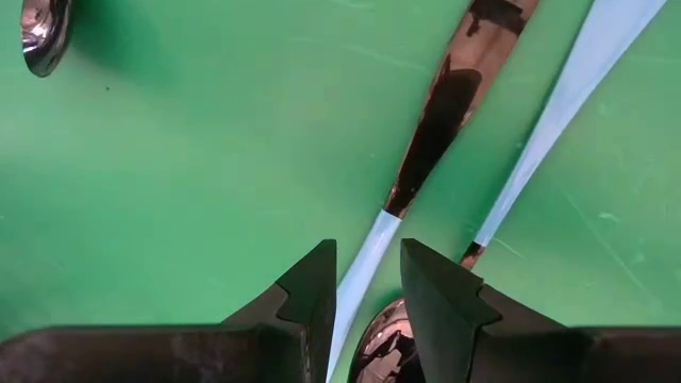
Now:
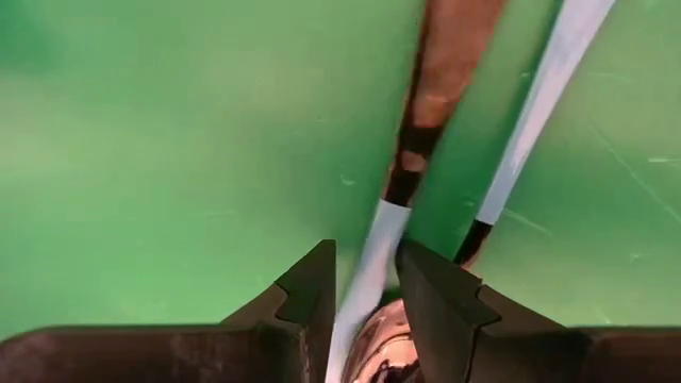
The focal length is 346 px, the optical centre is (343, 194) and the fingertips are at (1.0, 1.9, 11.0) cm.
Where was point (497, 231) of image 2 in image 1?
[487, 251]
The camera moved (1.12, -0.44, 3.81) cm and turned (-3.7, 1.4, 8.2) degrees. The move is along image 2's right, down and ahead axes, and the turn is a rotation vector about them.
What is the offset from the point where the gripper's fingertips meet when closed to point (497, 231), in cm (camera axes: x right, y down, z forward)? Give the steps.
Same point in image 1: (487, 251)
Lens distortion: small
With the camera's turn undone = (487, 251) rotated by (3.7, -1.4, -8.2) degrees = (481, 208)
Parallax in y = 208 − 231 = -23 px
Pixels from centre = 208 − 194 = 14 px
Depth = (focal length × move down − pixels from centre × move ahead) / parallax = (346 × (-0.44) − 14 × 3.81) / (-23) = (-152.24 − 53.34) / (-23) = -205.58 / (-23) = 8.9 cm
Right of the camera = (x − centre x) × depth / focal length = (497 − 343) × 8.9 / 346 = 4.0 cm
Down from the camera = (y − centre y) × depth / focal length = (231 − 194) × 8.9 / 346 = 1.0 cm
From the fingertips = (right, down, depth) − fingertips = (4.0, 1.0, 8.9) − (1.0, 1.9, 11.0) = (3.0, -0.9, -2.1) cm
Is that point where the fingertips would close? maybe
